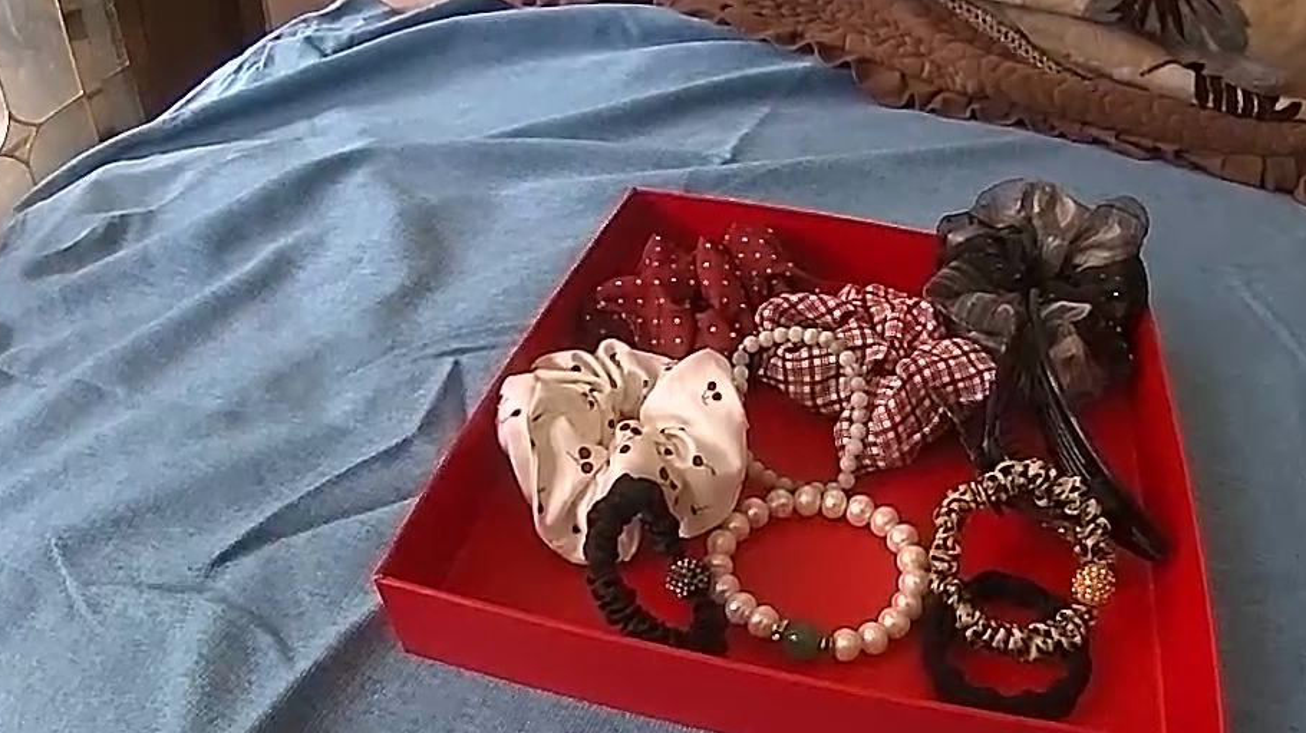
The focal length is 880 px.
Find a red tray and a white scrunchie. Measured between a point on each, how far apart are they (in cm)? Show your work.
Red tray: pixel (464, 611), depth ≈ 22.5 cm
White scrunchie: pixel (592, 416), depth ≈ 28.0 cm
Difference across the image ≈ 6.2 cm
Depth difference = 28.0 - 22.5 = 5.5 cm
Total distance = √(difference across the image² + depth difference²) = √(6.2² + 5.5²) = 8.3 cm
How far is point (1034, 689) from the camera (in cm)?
25.0
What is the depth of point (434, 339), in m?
0.355
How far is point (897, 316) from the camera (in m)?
0.324
